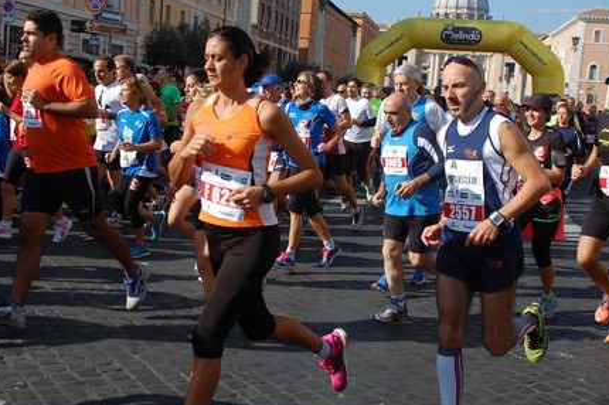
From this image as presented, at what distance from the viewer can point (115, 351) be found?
4816 mm

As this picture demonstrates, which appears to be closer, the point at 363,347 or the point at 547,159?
the point at 363,347

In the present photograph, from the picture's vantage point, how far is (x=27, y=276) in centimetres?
509

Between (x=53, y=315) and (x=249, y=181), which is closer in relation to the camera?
(x=249, y=181)

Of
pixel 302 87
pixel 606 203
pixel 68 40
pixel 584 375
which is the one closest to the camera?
pixel 584 375

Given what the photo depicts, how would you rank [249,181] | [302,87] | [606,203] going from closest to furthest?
1. [249,181]
2. [606,203]
3. [302,87]

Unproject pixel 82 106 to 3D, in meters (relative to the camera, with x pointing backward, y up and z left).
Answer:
(-5.06, 0.65, 1.51)

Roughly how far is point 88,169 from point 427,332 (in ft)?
9.33

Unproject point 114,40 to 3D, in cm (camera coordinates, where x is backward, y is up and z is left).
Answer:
(-3748, 816, 959)

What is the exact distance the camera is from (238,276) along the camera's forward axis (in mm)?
3415

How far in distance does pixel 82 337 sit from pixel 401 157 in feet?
9.51

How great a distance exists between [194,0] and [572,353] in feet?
155

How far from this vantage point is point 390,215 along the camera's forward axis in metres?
6.24

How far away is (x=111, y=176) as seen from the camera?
10.0 m

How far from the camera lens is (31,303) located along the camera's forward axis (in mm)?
5741

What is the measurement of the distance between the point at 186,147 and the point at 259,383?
163cm

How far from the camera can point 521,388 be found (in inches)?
188

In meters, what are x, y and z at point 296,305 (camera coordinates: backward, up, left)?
(-6.46, -0.87, 0.07)

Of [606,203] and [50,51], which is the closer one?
[50,51]

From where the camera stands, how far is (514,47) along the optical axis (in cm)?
2741

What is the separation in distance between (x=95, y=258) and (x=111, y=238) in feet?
6.75

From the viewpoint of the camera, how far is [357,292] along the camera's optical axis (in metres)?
7.11

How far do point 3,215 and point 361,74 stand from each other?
20633mm
